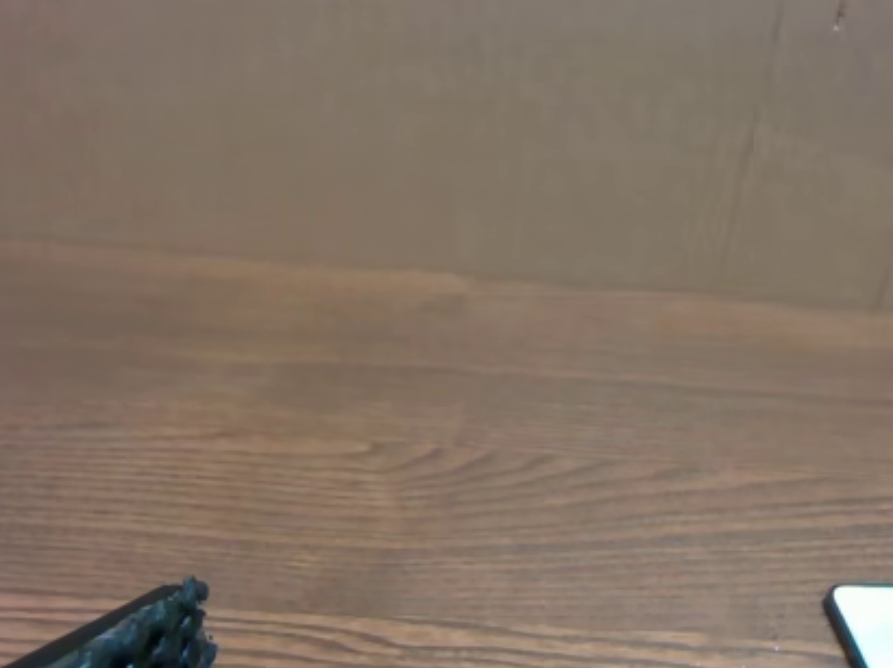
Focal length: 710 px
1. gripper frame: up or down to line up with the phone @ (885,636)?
It's down.
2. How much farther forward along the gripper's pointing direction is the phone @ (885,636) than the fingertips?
Still 0.152 meters.
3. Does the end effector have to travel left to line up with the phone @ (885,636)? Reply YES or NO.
NO
